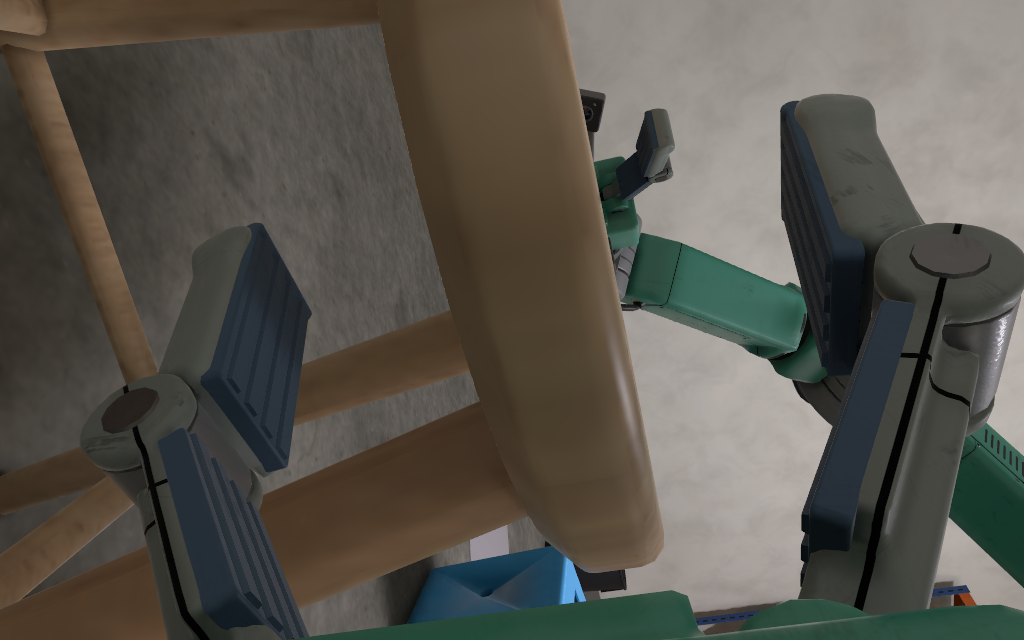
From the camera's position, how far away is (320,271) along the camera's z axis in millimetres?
1134

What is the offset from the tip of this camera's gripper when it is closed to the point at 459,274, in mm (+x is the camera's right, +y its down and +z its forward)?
(-11, 6, 5)

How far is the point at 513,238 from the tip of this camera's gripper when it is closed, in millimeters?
2

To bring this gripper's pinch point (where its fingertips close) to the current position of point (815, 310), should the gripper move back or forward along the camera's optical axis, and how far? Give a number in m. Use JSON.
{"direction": "back", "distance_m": 0.025}

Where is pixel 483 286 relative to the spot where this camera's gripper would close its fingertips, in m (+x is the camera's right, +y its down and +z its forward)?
(-0.007, 0.008, 0.002)

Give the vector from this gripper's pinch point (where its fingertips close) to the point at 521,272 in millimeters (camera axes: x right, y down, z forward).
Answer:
(0, 6, 0)

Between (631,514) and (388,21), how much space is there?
114mm

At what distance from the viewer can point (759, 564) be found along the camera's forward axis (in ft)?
9.899

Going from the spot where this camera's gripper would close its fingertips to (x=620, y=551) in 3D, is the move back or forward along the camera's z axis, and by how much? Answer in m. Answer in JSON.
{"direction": "forward", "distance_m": 0.055}

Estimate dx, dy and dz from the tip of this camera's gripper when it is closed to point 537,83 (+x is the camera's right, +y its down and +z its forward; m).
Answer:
(0.002, -0.025, -0.008)

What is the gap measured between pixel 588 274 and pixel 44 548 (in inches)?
11.82

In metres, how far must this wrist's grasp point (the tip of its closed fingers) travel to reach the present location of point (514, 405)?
0.033

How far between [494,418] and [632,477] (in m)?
0.032

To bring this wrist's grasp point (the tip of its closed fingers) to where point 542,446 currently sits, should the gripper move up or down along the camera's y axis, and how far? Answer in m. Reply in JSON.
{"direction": "down", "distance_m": 0.040}

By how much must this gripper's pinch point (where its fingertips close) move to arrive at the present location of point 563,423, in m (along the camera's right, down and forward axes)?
(0.008, 0.034, 0.015)

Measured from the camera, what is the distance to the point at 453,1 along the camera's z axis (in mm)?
118

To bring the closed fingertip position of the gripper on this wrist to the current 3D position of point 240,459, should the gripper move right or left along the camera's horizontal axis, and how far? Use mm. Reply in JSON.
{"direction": "left", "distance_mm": 43}

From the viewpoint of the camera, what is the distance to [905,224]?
0.088 meters

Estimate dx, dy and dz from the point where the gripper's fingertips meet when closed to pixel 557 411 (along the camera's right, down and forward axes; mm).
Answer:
(7, 32, 13)

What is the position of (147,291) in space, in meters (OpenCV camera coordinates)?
(-0.358, -0.028, 0.709)
